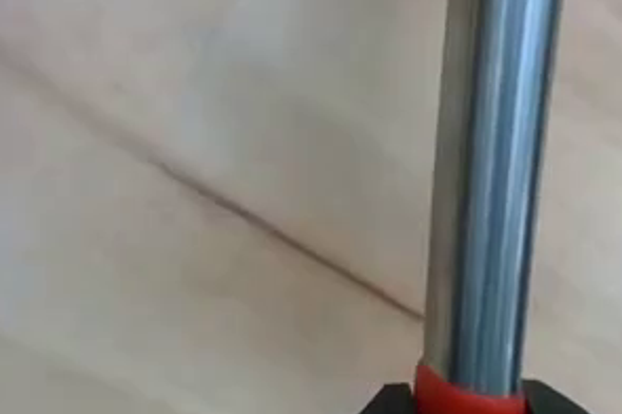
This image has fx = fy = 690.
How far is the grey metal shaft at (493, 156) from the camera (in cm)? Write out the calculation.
Physical size ~ 1.3 cm
Endpoints: (437, 150), (538, 162)
Size in the image = sqrt((538 - 437)**2 + (162 - 150)**2) = 102 px
Depth = focal length * physical size / size in the image = 690 * 1.3 / 102 = 8.8 cm
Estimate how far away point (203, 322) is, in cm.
12.6
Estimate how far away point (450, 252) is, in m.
0.09
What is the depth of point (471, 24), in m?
0.08
